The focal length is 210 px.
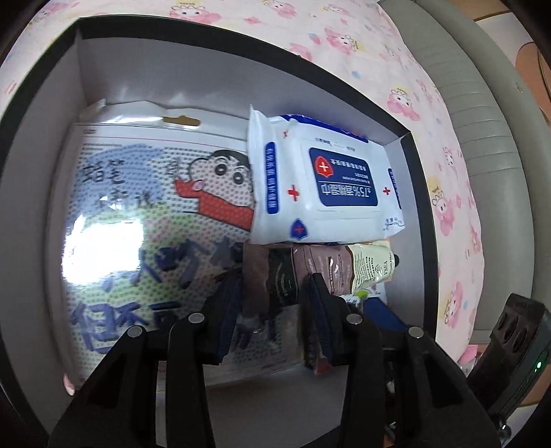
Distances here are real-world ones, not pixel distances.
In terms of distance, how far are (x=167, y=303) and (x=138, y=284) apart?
20 mm

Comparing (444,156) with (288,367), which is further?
(444,156)

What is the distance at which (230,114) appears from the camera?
138mm

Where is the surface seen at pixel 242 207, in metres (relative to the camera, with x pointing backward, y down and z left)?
(-0.132, -0.011, 0.019)

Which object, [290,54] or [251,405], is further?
[251,405]

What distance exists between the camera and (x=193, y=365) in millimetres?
55

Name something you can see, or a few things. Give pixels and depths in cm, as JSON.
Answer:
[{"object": "black cap", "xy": [396, 260], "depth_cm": 18.0}, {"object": "large cartoon pack", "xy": [144, 207], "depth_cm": 10.3}]

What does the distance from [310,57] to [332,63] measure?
0.149 feet

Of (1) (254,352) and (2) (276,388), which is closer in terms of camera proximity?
(1) (254,352)

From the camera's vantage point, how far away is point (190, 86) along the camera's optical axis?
0.107 m

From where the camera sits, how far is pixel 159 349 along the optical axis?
64 millimetres

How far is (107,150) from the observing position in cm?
9.3

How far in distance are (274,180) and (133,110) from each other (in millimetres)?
111

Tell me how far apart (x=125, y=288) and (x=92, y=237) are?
0.034 m

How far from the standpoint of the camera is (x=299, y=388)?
15.3 cm

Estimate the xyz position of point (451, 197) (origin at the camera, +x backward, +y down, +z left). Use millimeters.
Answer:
(-303, -55, -346)

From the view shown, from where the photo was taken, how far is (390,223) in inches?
7.02

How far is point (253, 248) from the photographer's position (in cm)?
12.5
